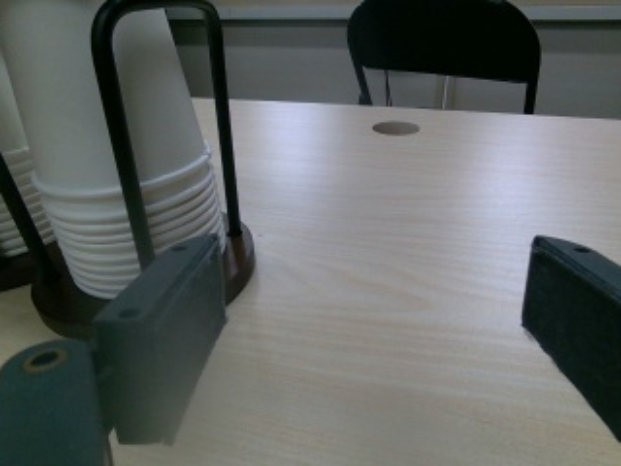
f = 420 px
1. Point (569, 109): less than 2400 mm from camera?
yep
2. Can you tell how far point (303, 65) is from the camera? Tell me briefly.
1554 mm, roughly.
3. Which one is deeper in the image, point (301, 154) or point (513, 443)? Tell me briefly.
Point (301, 154), it's more distant.
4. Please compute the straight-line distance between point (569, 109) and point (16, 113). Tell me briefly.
Roughly 1524 mm.
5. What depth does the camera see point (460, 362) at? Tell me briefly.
Around 167 mm.
